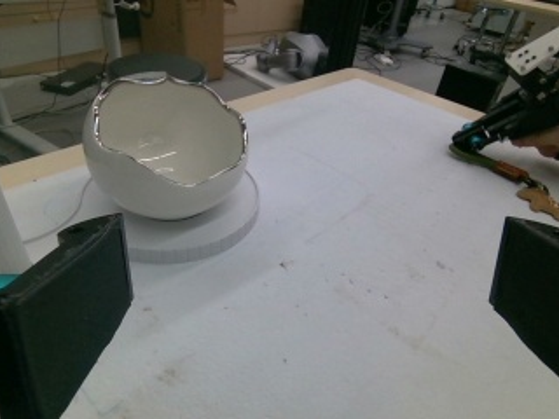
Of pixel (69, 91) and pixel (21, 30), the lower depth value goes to pixel (21, 30).
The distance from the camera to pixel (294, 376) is 248 mm.
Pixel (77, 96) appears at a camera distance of 2062 mm.
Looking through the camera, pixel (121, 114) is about 319 mm away.
